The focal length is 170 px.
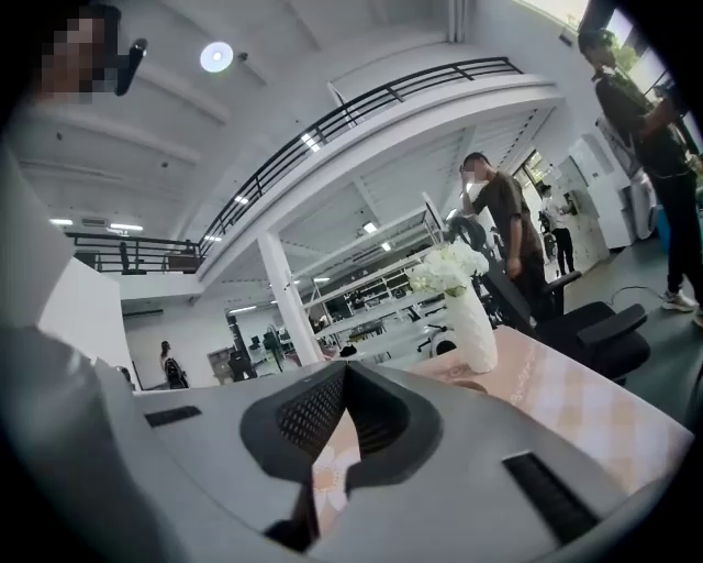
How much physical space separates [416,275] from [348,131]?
2.172m

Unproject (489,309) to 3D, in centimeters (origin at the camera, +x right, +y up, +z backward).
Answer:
(181.2, -39.2, -176.2)

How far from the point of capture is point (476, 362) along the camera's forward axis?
0.267 meters

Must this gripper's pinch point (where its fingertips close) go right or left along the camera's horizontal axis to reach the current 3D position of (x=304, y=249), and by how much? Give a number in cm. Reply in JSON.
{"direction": "left", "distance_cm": 106.9}

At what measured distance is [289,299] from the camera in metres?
2.099

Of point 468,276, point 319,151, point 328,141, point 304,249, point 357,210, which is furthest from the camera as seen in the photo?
point 304,249

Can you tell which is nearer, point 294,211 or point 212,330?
point 294,211

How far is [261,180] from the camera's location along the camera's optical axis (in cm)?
248.7

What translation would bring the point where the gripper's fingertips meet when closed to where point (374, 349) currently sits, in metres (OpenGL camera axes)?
(0.294, -0.769, -1.748)

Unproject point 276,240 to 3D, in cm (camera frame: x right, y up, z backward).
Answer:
(-109.2, 58.2, -232.3)

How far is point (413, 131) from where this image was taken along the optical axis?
141.8 centimetres

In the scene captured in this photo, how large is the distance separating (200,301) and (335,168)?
16.739ft

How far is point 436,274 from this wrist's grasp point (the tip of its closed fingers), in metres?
0.223

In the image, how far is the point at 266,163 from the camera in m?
2.352

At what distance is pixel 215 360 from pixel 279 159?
5159 mm

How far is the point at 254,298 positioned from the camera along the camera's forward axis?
16.728ft

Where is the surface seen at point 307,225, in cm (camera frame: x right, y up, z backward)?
(-82.4, 103.3, -307.7)

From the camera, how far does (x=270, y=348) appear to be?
2.915 m

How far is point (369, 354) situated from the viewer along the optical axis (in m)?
1.818

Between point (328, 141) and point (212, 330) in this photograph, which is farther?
point (212, 330)

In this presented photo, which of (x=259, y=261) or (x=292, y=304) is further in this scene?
(x=259, y=261)

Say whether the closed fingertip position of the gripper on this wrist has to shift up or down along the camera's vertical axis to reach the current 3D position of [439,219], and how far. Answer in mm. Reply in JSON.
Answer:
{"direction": "up", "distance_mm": 658}

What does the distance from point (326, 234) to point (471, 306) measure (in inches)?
146.65

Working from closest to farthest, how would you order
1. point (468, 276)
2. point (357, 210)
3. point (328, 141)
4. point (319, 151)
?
point (468, 276), point (319, 151), point (328, 141), point (357, 210)

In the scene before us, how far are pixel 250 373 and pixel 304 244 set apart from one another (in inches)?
133.48

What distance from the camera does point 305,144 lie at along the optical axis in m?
2.246

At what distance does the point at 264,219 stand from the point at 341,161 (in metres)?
1.355
